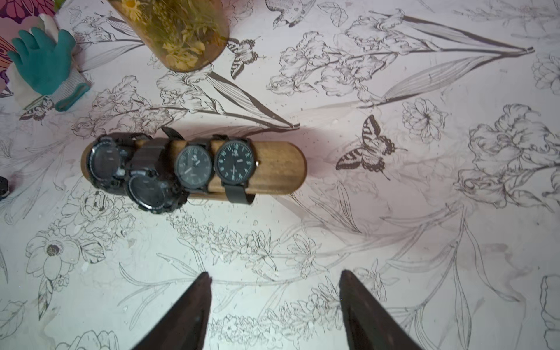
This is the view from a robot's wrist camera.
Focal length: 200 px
What's the camera depth reading for the spot at (485,168)?

236 millimeters

What's the additional depth of the spot at (159,99) compared with the spot at (193,245)?

87 millimeters

I need to know which is nearer the camera, the spot at (462,323) or the spot at (65,283).

The spot at (462,323)

Need to know how much deeper the spot at (180,51) is than the spot at (437,213).

96 millimeters

Could you tell me how far apart the spot at (65,283) and the spot at (159,99) really are?

288 millimeters

Tell me how far it is between the spot at (437,213) and the spot at (193,245).

303 millimeters

